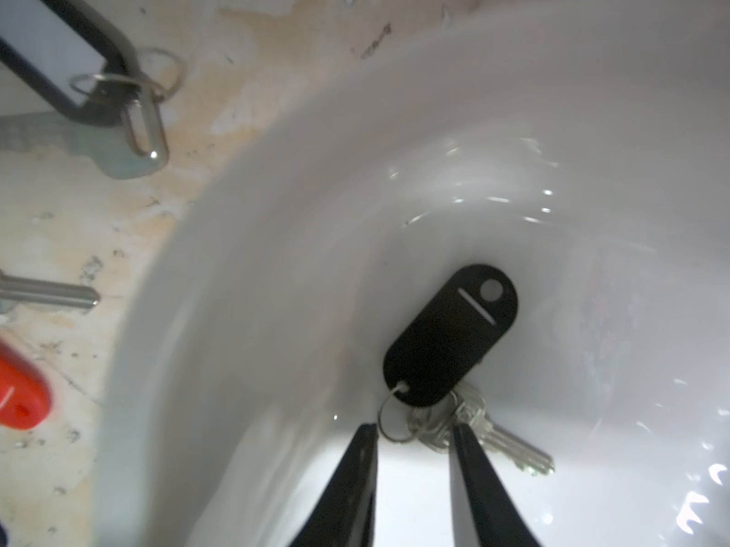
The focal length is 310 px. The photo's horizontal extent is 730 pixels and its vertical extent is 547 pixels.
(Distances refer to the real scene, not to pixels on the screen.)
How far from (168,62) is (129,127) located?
0.065 feet

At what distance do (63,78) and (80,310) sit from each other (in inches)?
2.44

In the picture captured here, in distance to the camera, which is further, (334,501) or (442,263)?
(442,263)

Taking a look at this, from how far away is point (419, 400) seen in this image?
101mm

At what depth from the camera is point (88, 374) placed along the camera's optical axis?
0.113 metres

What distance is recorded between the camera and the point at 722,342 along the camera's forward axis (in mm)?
78

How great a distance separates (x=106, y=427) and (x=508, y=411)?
0.137 meters

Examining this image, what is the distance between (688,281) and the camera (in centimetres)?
7.6

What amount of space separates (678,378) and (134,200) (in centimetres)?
16.9

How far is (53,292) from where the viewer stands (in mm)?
107

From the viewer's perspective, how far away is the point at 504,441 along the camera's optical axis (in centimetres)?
10.0

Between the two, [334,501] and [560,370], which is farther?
[560,370]

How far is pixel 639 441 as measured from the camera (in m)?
0.090

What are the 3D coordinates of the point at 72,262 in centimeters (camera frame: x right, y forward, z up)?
(-8.7, 10.4, 0.3)

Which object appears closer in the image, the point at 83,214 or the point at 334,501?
the point at 334,501

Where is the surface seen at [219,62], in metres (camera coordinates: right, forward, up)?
(-0.037, 0.085, 0.052)

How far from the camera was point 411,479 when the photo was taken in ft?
0.357

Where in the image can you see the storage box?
[285, 189]
